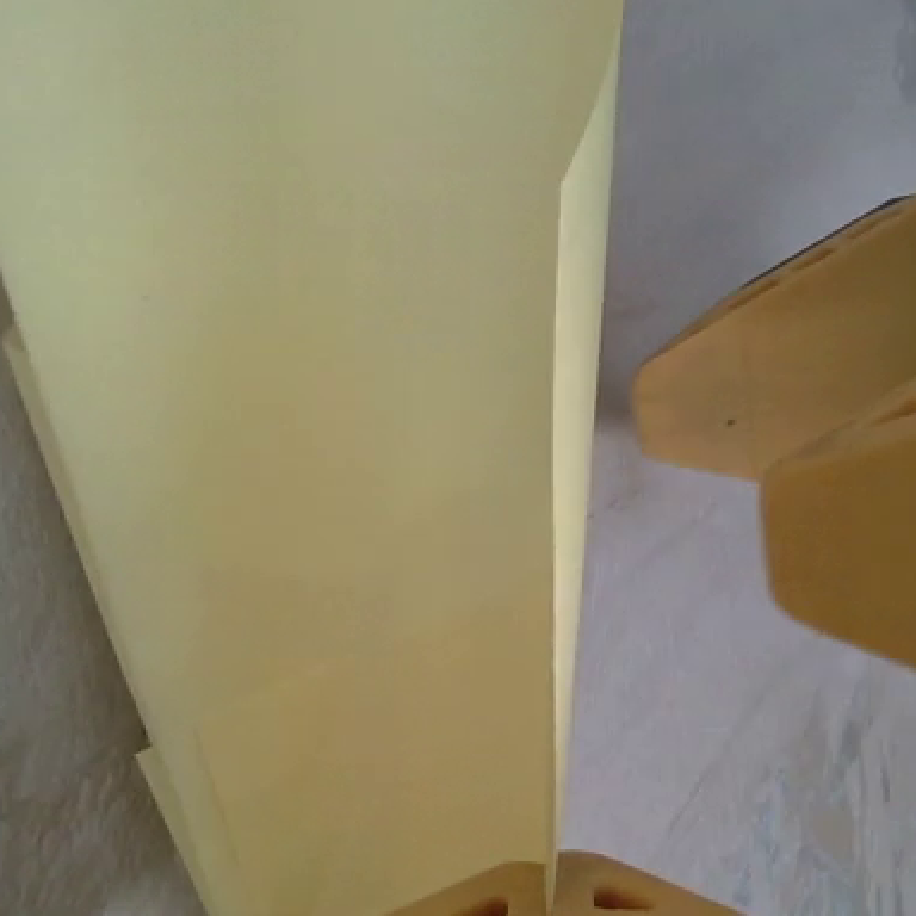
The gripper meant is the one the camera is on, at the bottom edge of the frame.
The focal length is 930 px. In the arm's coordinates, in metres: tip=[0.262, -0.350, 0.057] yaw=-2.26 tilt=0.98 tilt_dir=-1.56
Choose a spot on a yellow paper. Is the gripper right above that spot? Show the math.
Yellow paper: pixel (294, 223)
Where the gripper would land: (402, 863)
Error right in the picture ≈ -0.010 m
Error up in the picture ≈ 0.078 m
Picture right, in the arm's axes = (cos(yaw), sin(yaw)) = (cos(-2.26), sin(-2.26)) = (-0.636, -0.772)
Picture up, in the arm's axes = (-sin(yaw), cos(yaw)) = (0.772, -0.636)
Move = error right · picture right + error up · picture up = -0.010 · (-0.636, -0.772) + 0.078 · (0.772, -0.636) = (0.067, -0.042) m
Target = tip + move = (0.262, -0.350) + (0.067, -0.042) = (0.329, -0.392) m
Distance to move = √(0.067² + (-0.042)²) = 0.079 m
Lined up (within 0.02 m)? 0.079 ≥ 0.02, so no
